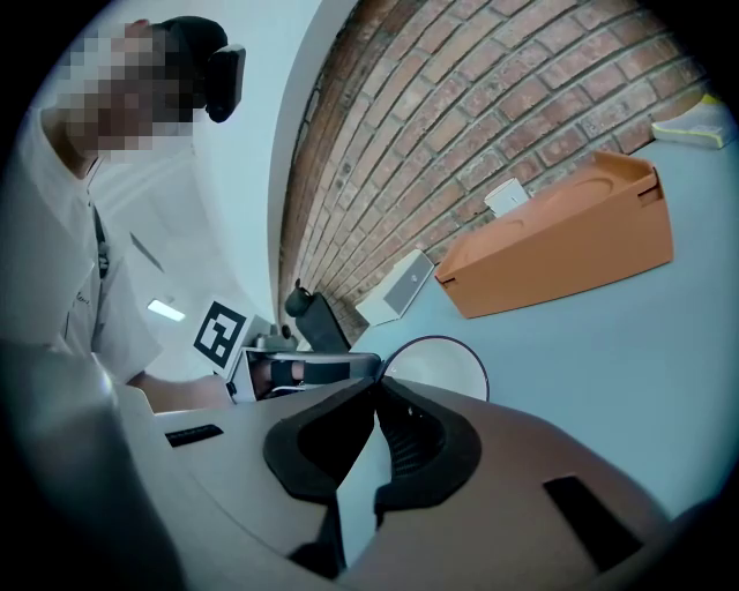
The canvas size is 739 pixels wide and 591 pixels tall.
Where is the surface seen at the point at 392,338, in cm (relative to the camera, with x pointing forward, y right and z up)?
(37.1, 3.5, -9.3)

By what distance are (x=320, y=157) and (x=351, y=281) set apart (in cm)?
57.7

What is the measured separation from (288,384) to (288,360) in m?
0.024

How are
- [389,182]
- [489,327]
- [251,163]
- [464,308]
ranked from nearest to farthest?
[489,327], [464,308], [389,182], [251,163]

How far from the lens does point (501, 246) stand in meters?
0.143

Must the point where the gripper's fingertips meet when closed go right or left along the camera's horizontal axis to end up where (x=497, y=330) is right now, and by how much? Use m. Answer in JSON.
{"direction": "right", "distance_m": 0.143}

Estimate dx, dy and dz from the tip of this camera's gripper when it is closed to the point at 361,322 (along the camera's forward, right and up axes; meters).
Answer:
(1.036, -0.085, -0.125)

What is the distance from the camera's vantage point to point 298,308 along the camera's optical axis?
44.53 inches

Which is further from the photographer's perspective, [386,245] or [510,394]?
[386,245]

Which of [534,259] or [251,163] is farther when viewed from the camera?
[251,163]

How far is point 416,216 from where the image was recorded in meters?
0.487

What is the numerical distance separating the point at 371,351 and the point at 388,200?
442mm

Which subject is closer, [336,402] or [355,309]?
[336,402]

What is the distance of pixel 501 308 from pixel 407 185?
420 millimetres

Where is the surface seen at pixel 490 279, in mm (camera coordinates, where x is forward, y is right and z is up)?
(169, 123, 17)

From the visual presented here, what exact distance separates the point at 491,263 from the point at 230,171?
1201mm

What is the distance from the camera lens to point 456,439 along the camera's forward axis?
0.047 meters

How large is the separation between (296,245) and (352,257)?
0.485 m

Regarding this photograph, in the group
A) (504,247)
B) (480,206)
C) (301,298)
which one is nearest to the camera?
(504,247)

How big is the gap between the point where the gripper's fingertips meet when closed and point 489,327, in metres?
0.163

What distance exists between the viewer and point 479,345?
0.578 ft

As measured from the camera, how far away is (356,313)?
1112 mm

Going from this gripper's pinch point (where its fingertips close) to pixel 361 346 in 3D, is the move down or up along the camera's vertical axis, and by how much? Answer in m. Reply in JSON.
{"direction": "down", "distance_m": 0.090}

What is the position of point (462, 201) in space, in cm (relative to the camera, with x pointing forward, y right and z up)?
(38.4, 21.8, 23.8)

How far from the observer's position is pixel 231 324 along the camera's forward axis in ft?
0.427

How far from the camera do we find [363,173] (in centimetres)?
48.5

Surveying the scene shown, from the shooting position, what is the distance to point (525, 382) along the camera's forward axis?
0.105 metres
